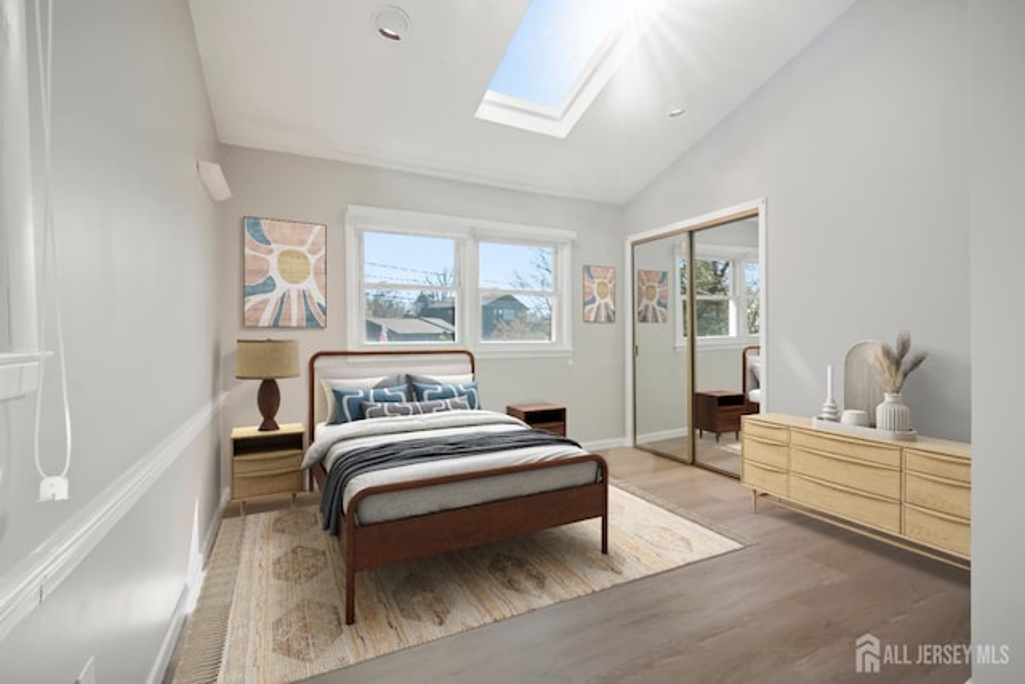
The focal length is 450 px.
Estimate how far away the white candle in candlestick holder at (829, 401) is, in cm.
295.9
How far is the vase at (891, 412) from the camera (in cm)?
255.7
